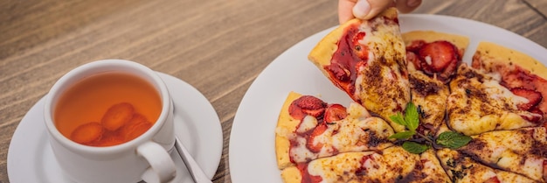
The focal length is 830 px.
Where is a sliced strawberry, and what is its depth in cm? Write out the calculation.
Pixel: (439, 55)
Edges: (419, 56), (457, 52)
Span in the image = √((457 - 419)² + (56 - 52)²) = 38 px
True span ≈ 3.6 cm
Distance from the camera = focal length · true span / span in the image = 830 · 3.6 / 38 = 78.6 cm
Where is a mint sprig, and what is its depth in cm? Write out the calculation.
Pixel: (411, 131)
Edges: (390, 118), (463, 145)
Span in the image = √((463 - 390)² + (145 - 118)²) = 78 px
True span ≈ 6.8 cm
Distance from the camera = focal length · true span / span in the image = 830 · 6.8 / 78 = 72.4 cm
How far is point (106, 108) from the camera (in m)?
0.674
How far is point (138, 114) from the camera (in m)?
0.673
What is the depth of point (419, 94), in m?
0.754
